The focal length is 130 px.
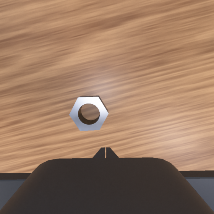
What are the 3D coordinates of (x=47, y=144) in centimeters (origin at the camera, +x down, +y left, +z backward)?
(5.0, 7.8, -17.3)

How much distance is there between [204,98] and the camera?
0.167 meters

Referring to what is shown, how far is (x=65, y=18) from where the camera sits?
14.9cm

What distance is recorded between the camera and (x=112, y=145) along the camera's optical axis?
0.174 meters

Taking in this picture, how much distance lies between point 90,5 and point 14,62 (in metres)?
0.111

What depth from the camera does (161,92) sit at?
0.540 ft

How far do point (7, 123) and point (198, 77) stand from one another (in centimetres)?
24.9

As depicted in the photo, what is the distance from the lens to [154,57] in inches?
6.21

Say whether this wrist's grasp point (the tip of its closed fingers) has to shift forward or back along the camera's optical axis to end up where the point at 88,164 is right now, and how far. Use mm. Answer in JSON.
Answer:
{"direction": "back", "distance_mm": 61}

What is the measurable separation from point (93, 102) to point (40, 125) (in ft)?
0.264

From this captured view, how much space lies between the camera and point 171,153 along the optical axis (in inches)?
7.01

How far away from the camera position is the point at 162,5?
0.149 m

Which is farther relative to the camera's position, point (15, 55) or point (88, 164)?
point (15, 55)

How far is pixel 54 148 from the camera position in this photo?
17.4 cm

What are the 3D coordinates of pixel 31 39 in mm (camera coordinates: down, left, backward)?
(-79, 88, -152)

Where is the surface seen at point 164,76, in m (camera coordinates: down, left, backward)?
(-0.038, -0.071, -0.161)

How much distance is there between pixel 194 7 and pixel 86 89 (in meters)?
0.157

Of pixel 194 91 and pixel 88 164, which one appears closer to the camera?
pixel 88 164

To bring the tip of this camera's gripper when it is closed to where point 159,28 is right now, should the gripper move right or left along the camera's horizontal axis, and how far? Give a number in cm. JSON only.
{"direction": "right", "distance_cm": 6.2}

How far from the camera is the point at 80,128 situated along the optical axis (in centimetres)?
14.9

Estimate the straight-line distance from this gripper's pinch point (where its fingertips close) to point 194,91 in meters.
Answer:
0.135

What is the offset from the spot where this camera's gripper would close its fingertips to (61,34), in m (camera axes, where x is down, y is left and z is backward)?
(-0.123, 0.052, -0.034)

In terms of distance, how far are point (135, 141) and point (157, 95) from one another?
6.7 cm

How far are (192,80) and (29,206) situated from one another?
0.623 feet
